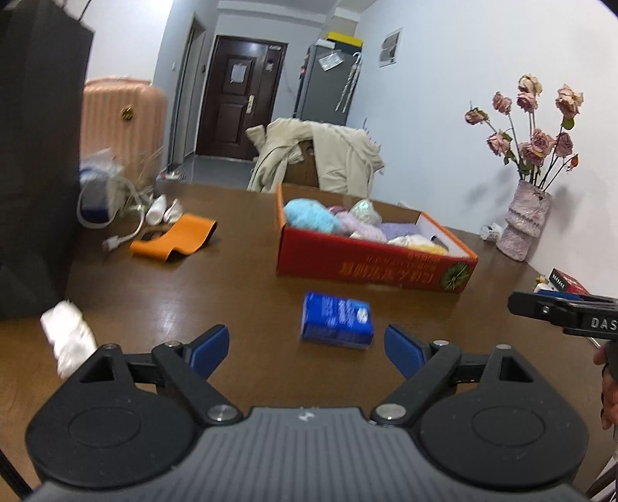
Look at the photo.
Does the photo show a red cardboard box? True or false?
true
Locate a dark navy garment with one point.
There isn't a dark navy garment in this view.
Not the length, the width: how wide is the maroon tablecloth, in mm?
I can't answer that: there isn't a maroon tablecloth in the photo.
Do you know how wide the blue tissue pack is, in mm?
approximately 74 mm
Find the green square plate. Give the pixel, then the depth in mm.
No green square plate in view, so I can't say.
